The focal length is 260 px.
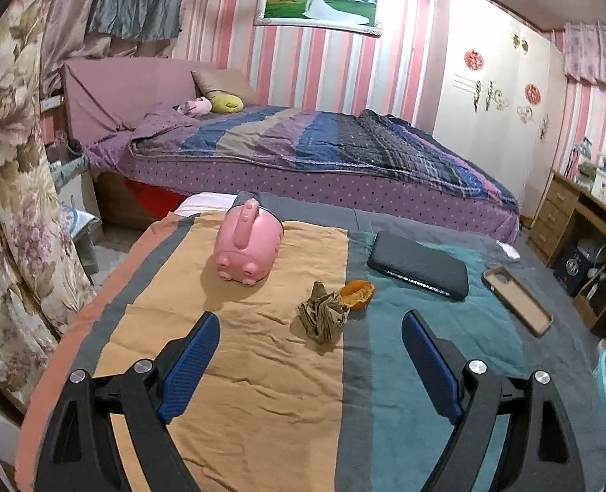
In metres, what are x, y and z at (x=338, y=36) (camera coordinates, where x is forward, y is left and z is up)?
(2.013, -0.350, 2.197)

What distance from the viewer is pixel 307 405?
184mm

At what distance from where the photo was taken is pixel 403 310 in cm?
29.0

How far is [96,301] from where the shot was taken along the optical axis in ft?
0.74

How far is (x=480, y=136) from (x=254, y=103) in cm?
226.5

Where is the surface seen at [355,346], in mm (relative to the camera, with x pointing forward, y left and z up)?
(243, -53, -101)

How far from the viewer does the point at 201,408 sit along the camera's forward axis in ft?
0.54

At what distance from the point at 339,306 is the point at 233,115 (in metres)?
1.64

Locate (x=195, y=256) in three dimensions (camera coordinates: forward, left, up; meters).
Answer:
(0.322, 0.143, -0.014)

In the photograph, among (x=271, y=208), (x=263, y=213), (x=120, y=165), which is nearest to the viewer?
(x=263, y=213)

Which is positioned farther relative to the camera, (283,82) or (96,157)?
(283,82)

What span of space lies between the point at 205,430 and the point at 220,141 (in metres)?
0.99

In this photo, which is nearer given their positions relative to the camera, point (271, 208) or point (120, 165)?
point (271, 208)

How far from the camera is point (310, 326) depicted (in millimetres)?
249

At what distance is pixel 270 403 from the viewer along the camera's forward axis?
181 millimetres

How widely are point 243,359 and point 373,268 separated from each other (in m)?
0.21

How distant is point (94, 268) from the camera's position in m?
0.50

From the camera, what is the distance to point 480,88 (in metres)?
1.57

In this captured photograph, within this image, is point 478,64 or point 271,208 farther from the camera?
point 478,64

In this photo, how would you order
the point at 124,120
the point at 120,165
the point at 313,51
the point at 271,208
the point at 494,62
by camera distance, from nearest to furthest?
the point at 271,208 → the point at 120,165 → the point at 124,120 → the point at 494,62 → the point at 313,51

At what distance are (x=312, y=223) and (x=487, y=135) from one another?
2.39m

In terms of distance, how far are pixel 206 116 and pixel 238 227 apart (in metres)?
1.52

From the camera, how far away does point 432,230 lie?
434mm
